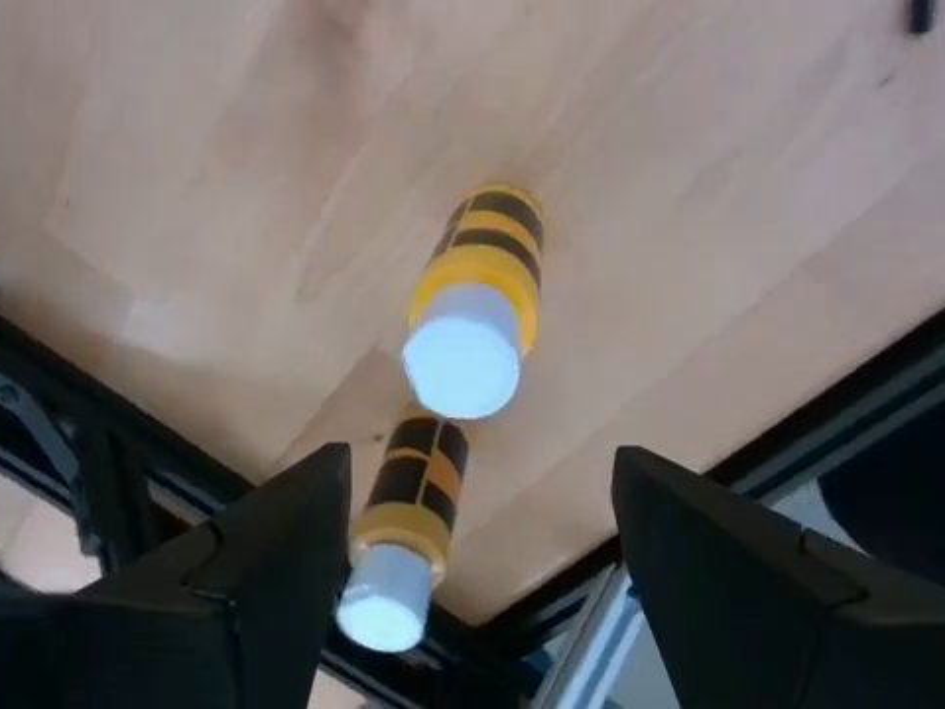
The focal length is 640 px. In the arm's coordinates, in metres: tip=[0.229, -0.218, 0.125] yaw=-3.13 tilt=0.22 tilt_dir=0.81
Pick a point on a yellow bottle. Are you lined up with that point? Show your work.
Yellow bottle: at (475, 304)
Going straight down, the gripper lands at: (494, 361)
Gap right in the image ≈ -0.005 m
Gap up in the image ≈ 0.010 m
Image right, in the arm's axes = (cos(yaw), sin(yaw)) = (cos(-3.13), sin(-3.13)) = (-1.000, -0.012)
Image up, in the arm's axes = (-sin(yaw), cos(yaw)) = (0.012, -1.000)
Move = gap right · image right + gap up · image up = -0.005 · (-1.000, -0.012) + 0.010 · (0.012, -1.000) = (0.005, -0.010) m
Target = tip + move = (0.229, -0.218) + (0.005, -0.010) = (0.234, -0.228) m
Distance to move = √(0.005² + (-0.010)²) = 0.011 m
Lined up (within 0.02 m)? 0.011 < 0.02, so yes
